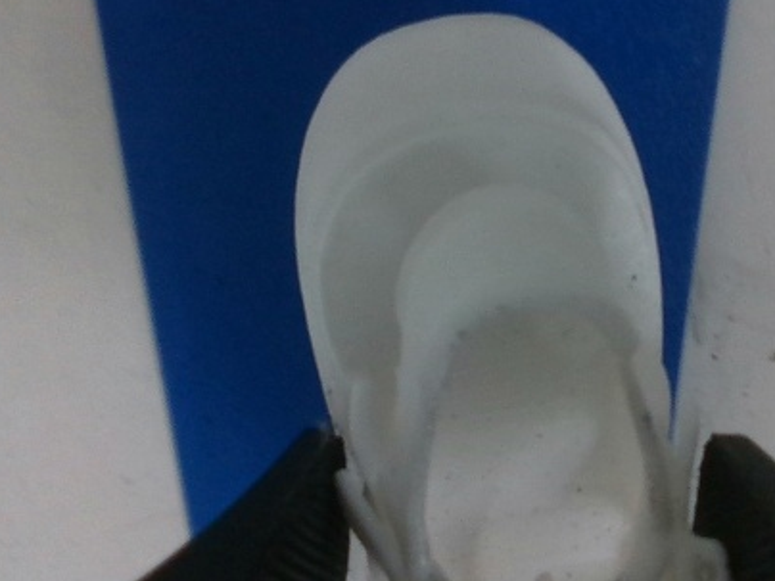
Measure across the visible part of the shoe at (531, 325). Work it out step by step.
Real span ≈ 6.3 cm
Edge pixels: (318, 358), (661, 306)
Apparent span = √((661 - 318)² + (358 - 306)²) = 347 px
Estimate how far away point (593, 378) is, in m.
0.120
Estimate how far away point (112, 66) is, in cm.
14.9
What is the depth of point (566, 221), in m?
0.143
